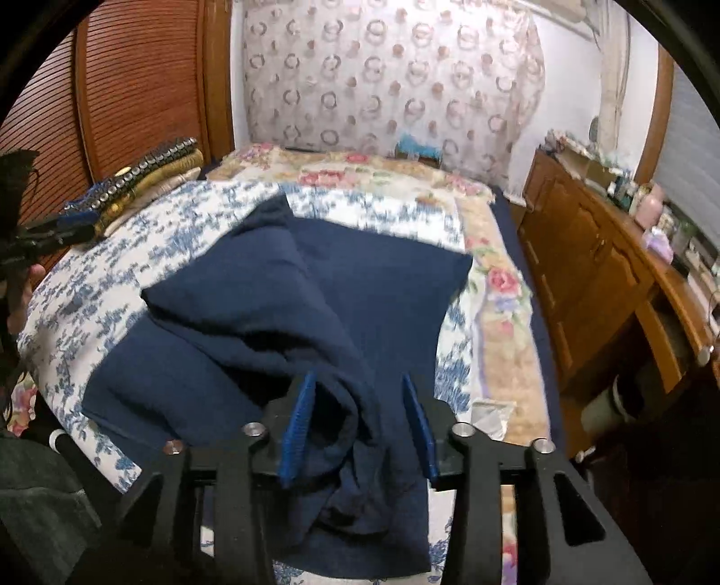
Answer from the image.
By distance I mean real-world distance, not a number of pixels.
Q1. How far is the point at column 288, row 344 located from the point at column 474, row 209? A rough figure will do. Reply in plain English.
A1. From the point at column 288, row 344 to the point at column 474, row 209 it is 110 centimetres.

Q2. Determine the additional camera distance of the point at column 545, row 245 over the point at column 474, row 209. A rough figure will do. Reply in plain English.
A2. Relative to the camera, the point at column 545, row 245 is deeper than the point at column 474, row 209 by 35 centimetres.

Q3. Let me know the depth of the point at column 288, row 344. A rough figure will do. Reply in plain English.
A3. The point at column 288, row 344 is at a depth of 16 centimetres.

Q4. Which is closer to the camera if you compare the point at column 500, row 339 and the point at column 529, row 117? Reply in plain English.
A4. Of the point at column 529, row 117 and the point at column 500, row 339, the one nearer the lens is the point at column 500, row 339.

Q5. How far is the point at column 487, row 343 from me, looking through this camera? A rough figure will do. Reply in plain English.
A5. The distance from the camera to the point at column 487, row 343 is 54 centimetres.

